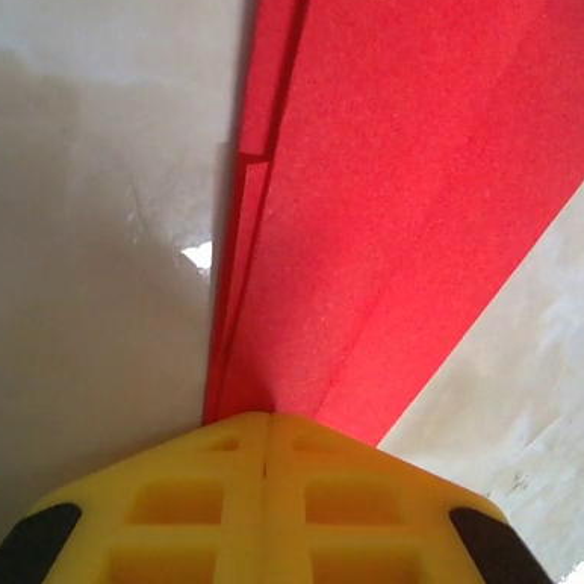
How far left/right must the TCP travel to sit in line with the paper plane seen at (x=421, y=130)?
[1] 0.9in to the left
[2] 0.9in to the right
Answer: 2
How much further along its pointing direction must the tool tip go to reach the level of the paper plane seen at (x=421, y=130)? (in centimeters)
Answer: 1.5cm
